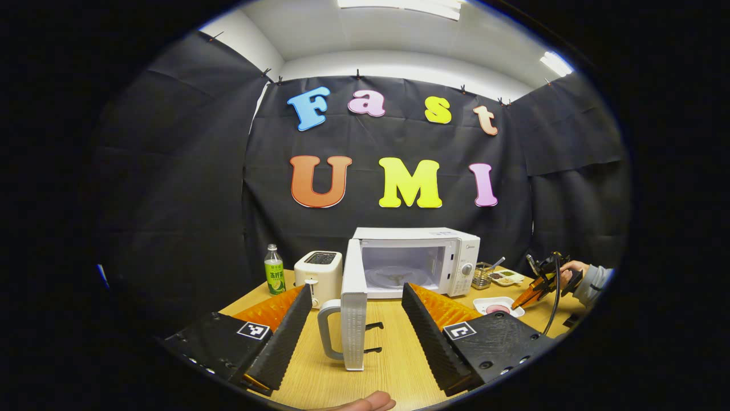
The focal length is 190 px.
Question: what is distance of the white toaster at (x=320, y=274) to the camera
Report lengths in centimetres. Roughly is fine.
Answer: approximately 43 centimetres

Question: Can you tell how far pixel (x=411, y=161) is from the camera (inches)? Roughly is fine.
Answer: approximately 36 inches

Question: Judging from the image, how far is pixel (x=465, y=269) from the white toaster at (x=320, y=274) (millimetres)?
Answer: approximately 432 millimetres

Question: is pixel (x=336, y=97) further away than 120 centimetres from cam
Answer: no

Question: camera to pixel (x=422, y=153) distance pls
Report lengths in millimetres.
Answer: approximately 914 millimetres

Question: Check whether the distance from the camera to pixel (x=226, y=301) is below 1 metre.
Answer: yes

